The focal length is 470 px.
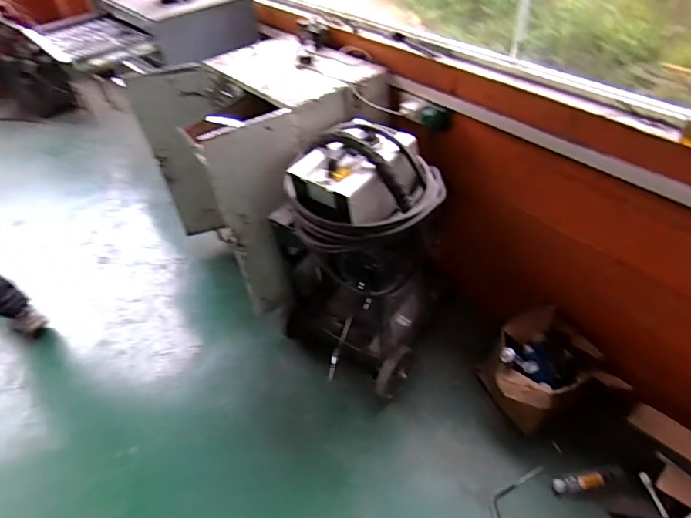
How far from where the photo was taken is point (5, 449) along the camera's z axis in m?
1.690

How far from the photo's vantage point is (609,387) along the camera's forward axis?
1421 millimetres

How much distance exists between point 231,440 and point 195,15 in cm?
177.2

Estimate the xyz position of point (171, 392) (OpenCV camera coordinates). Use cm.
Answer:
(-65.1, 50.2, 178.4)

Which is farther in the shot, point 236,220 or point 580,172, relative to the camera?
point 236,220

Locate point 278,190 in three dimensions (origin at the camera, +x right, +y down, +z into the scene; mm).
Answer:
(-223, -229, 1572)

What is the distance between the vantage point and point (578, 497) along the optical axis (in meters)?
1.349

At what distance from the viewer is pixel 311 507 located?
4.692ft

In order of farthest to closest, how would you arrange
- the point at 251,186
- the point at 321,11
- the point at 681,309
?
1. the point at 321,11
2. the point at 251,186
3. the point at 681,309

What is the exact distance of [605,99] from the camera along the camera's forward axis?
118.7cm

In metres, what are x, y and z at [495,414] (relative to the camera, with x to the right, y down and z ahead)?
(0.500, 0.518, 1.552)

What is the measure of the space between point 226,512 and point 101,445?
530 mm

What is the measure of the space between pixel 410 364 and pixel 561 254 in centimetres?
62.8

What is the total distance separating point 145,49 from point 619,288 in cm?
200.5

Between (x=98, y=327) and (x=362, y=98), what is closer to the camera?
(x=362, y=98)

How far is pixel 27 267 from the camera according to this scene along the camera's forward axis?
2312 millimetres

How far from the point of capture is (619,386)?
1399mm

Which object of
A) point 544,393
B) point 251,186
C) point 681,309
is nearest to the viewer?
point 681,309

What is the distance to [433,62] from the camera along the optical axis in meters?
1.513

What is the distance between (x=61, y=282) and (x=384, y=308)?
1.647 metres

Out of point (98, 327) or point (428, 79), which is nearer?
point (428, 79)

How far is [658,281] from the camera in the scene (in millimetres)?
1227

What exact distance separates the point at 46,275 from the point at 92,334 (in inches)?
20.60
